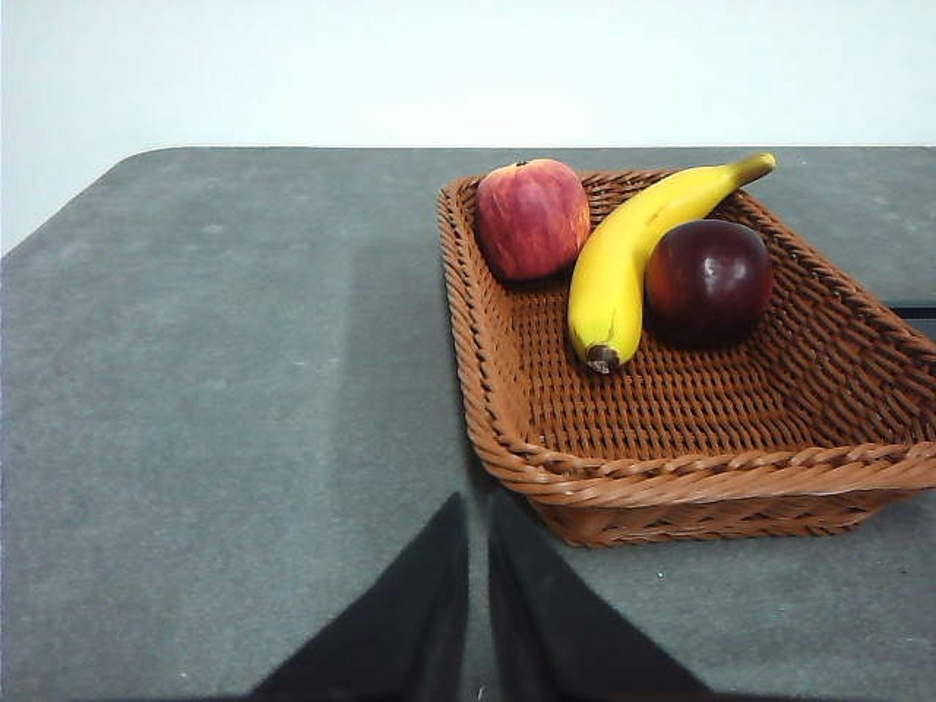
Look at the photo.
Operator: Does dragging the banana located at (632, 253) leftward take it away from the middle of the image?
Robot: no
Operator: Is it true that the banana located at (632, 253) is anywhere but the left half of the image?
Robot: yes
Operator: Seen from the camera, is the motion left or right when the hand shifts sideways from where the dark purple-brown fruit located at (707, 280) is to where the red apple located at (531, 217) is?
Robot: left
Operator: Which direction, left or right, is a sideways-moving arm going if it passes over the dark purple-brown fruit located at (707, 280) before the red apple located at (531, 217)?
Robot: left
